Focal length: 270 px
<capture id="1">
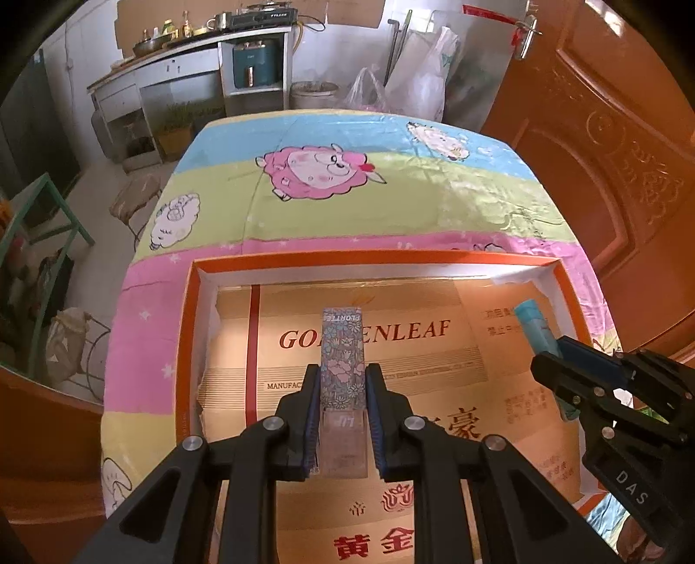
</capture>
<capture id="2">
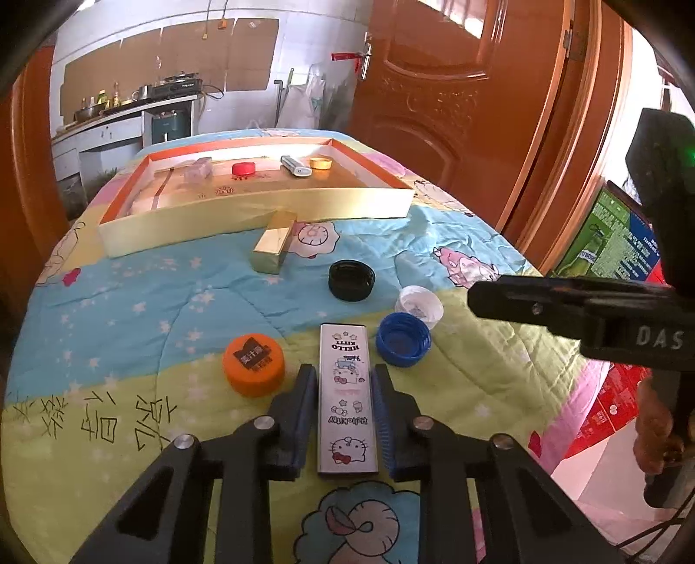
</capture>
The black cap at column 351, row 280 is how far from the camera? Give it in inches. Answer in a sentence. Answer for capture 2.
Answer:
The camera's distance to the black cap at column 351, row 280 comes out to 6.9 inches.
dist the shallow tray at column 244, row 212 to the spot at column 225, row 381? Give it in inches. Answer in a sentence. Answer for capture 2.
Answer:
Taking depth into account, the shallow tray at column 244, row 212 and the spot at column 225, row 381 are 5.4 inches apart.
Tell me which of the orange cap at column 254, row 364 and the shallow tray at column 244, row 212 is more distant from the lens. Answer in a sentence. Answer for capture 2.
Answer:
As for the orange cap at column 254, row 364 and the shallow tray at column 244, row 212, the farther away is the shallow tray.
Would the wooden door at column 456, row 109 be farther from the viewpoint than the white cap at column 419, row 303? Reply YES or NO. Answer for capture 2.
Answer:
YES
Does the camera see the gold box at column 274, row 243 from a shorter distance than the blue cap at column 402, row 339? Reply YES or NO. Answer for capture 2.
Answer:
NO
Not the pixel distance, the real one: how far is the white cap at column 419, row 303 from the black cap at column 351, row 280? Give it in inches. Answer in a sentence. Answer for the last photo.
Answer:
Measured in 3D, the distance from the white cap at column 419, row 303 to the black cap at column 351, row 280 is 1.8 inches.
